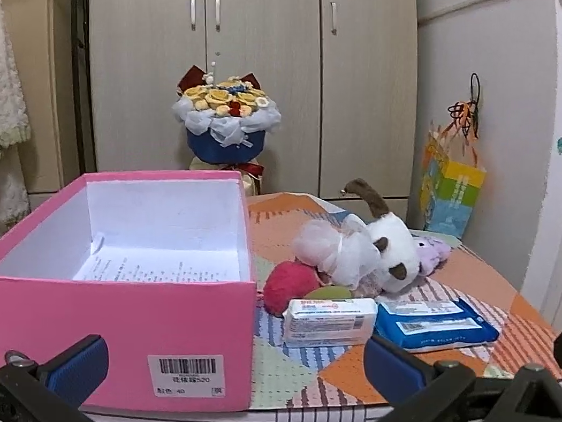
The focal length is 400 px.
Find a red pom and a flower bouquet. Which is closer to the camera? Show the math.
Red pom: at (289, 282), depth ≈ 38.7 cm
Flower bouquet: at (228, 124), depth ≈ 89.2 cm
Comparison: 38.7 < 89.2
Answer: red pom
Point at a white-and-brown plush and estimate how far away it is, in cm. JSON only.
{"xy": [388, 255], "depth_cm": 39.8}
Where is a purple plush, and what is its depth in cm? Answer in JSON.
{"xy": [431, 253], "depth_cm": 45.1}
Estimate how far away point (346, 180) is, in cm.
126.6
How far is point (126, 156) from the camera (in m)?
1.172
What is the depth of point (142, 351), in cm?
24.5
